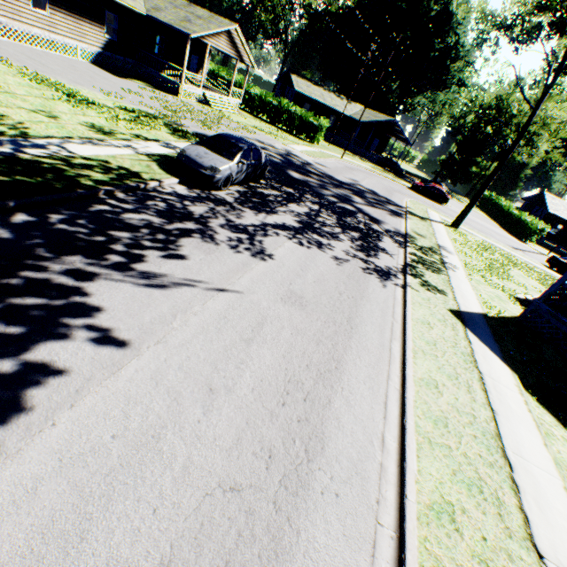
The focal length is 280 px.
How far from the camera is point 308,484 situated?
3799 millimetres

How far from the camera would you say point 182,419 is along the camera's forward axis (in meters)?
3.83

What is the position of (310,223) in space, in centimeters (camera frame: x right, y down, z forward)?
(113, -251, 1189)

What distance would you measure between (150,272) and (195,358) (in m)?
2.30

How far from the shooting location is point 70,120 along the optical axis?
10805 mm

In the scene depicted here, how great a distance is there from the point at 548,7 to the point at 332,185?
1568cm

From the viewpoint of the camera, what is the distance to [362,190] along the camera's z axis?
2292cm

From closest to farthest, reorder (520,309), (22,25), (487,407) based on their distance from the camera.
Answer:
(487,407)
(520,309)
(22,25)

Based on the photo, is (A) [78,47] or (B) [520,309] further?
(A) [78,47]

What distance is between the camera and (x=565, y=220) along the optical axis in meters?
41.9

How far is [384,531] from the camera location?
12.1ft

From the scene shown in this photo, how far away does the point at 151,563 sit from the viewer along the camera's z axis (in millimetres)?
2697

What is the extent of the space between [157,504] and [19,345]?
2.76 meters

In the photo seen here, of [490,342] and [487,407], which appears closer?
[487,407]

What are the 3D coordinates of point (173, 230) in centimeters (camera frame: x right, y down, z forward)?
(-290, -139, 745)

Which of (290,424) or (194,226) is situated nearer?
(290,424)

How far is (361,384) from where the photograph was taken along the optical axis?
564cm

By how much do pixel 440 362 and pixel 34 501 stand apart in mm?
7730

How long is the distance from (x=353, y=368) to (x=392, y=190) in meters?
27.9

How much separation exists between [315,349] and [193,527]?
3.56 metres

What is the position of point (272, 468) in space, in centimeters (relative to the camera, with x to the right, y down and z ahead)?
(-15, 246, 378)

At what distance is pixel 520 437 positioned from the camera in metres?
6.04

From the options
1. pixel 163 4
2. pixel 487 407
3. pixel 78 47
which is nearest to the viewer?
pixel 487 407
